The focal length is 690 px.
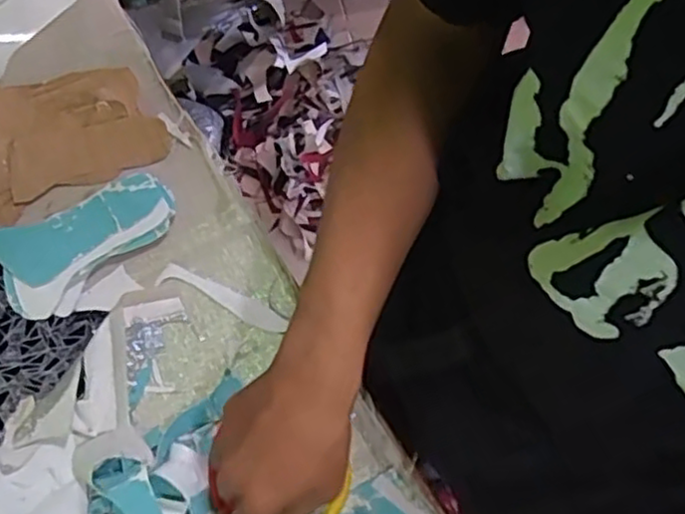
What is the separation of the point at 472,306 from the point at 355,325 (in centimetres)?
7.2

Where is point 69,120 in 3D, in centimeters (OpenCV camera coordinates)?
(-28.6, -14.3, 68.7)

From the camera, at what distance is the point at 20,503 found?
0.553m

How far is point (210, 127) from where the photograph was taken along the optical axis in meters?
1.456

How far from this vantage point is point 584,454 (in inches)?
16.92

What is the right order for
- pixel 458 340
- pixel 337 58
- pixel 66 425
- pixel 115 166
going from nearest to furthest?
pixel 458 340 → pixel 66 425 → pixel 115 166 → pixel 337 58

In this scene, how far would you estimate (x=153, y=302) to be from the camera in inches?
25.59

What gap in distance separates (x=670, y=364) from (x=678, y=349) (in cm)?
1.3

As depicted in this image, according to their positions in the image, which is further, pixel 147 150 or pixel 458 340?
pixel 147 150

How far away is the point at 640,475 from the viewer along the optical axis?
0.416 metres

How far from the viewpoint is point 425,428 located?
538 mm

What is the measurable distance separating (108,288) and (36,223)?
103 millimetres

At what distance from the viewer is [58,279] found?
62.8cm

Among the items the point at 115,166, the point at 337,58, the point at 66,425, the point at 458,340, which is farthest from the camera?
the point at 337,58

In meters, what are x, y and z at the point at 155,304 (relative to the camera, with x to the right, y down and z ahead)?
(-0.179, 0.044, 0.649)

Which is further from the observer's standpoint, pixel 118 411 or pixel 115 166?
pixel 115 166

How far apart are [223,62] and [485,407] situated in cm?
144.4

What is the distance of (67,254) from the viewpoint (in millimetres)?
636

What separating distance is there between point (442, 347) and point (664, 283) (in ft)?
0.675

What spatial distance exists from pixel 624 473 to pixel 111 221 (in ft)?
1.551

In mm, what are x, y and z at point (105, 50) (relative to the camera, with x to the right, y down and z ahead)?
(-282, -245, 780)

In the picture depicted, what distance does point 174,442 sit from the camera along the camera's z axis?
1.928 feet

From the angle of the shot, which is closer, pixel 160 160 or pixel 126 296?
pixel 126 296
